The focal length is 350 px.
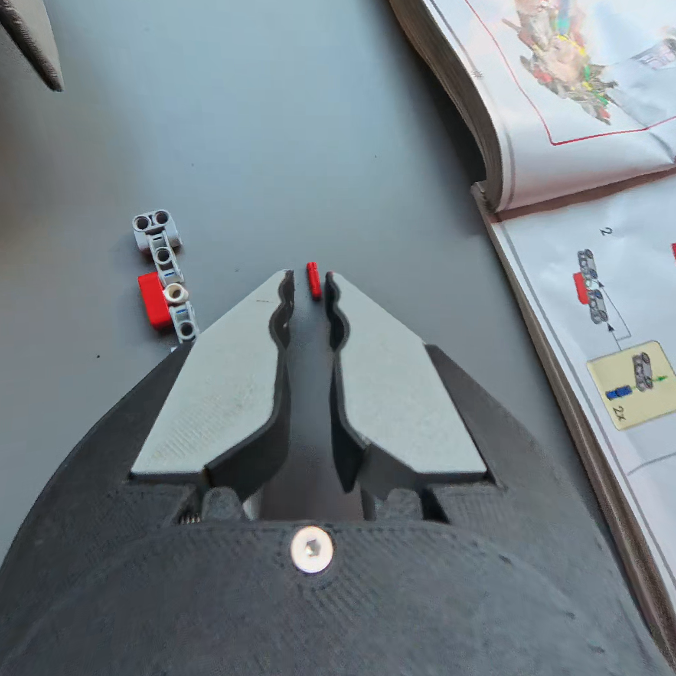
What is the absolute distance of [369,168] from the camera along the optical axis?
0.164 m

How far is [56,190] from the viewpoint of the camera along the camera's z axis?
134 millimetres

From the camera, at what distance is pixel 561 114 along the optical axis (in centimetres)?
16.2

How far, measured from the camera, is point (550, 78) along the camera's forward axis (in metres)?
0.168

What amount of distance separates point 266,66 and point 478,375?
0.179m

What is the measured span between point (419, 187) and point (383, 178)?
0.018m

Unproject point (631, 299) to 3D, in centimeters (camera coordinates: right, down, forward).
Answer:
(13.5, -2.0, 17.4)

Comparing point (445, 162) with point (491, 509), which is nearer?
point (491, 509)

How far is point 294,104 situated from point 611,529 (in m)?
0.236

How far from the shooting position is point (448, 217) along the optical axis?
169 mm

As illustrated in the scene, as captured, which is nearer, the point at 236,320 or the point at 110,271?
the point at 236,320

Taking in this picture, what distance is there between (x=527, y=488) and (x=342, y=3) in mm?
231

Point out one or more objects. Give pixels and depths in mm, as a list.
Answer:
- grey table (253,74): 157 mm
- small red pin (313,280): 149 mm

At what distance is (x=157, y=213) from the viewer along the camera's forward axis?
5.34 inches

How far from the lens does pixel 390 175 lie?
6.52 inches

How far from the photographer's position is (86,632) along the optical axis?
1.69 inches

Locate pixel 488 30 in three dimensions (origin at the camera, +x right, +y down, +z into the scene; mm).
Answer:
(71, -149, 161)

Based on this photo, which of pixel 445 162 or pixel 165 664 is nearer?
pixel 165 664
